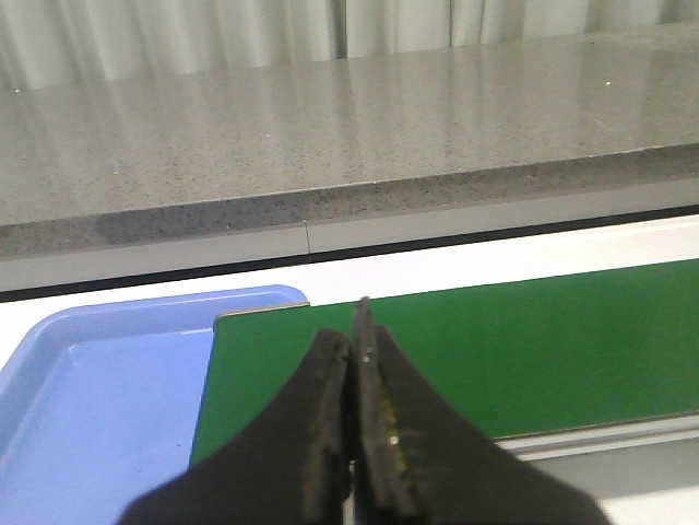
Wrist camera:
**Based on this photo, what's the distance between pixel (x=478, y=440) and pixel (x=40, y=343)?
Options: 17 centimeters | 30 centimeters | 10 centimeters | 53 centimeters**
53 centimeters

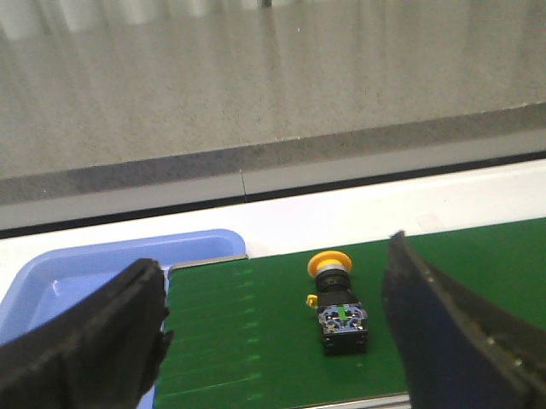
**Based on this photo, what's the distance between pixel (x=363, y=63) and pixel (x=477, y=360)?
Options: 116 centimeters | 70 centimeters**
70 centimeters

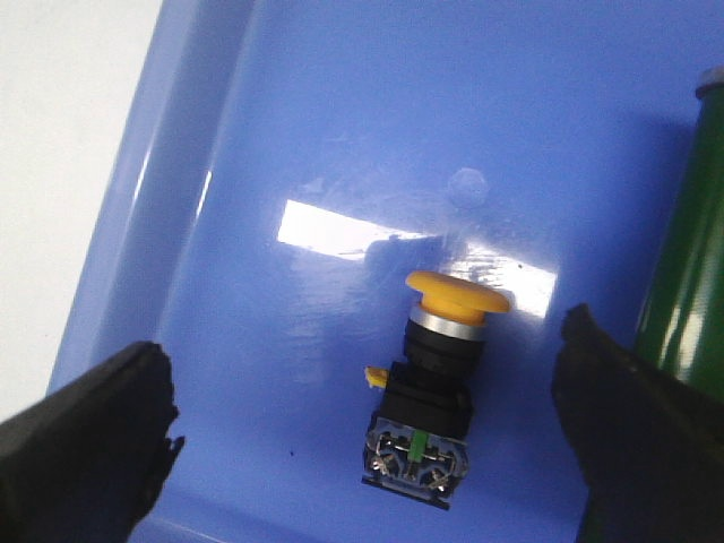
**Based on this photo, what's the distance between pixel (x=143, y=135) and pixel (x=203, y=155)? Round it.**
3 centimeters

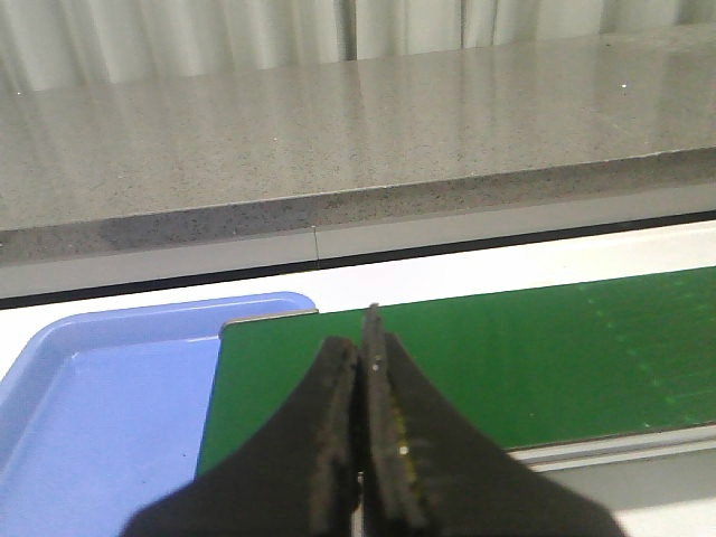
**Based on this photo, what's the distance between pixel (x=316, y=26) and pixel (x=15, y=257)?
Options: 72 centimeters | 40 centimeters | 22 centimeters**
72 centimeters

